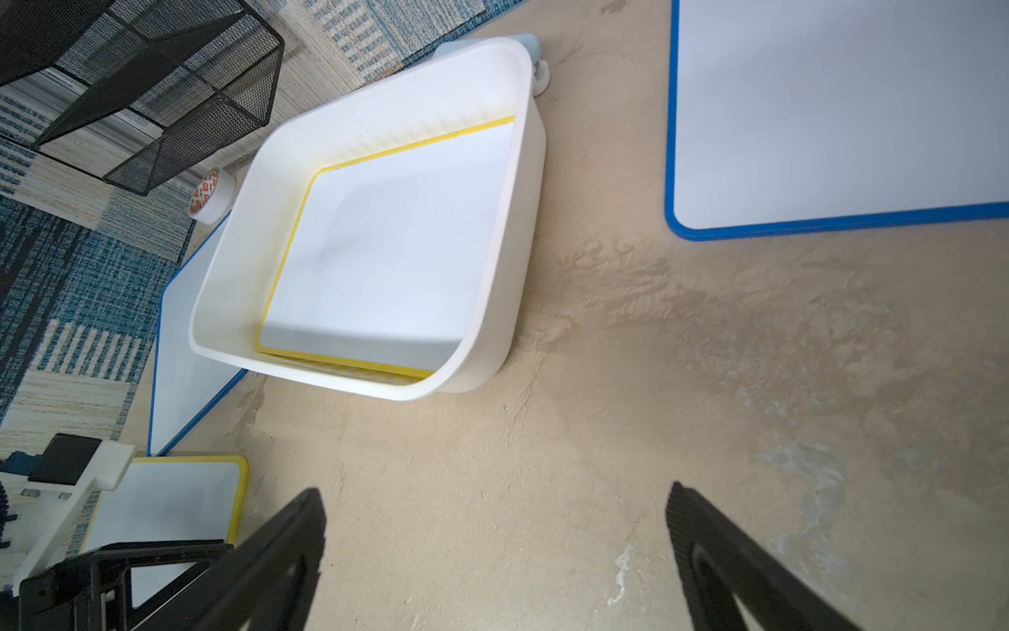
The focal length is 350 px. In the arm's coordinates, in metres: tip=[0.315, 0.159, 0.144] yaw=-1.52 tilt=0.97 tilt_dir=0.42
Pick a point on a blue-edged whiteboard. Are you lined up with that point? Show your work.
Blue-edged whiteboard: at (838, 106)
Where the gripper would land if it went straight down: (608, 497)
Error right in the picture ≈ 0.155 m
Error up in the picture ≈ 0.193 m
Picture right, in the arm's axes = (cos(yaw), sin(yaw)) = (cos(-1.52), sin(-1.52)) = (0.051, -0.999)
Picture up, in the arm's axes = (-sin(yaw), cos(yaw)) = (0.999, 0.051)
Move = error right × picture right + error up × picture up = 0.155 × (0.051, -0.999) + 0.193 × (0.999, 0.051) = (0.201, -0.145) m
Target = tip + move = (0.315, 0.159) + (0.201, -0.145) = (0.516, 0.014) m
Length of the move = √(0.201² + (-0.145)²) = 0.248 m
Lined up (within 0.02 m)? 0.248 ≥ 0.02, so no
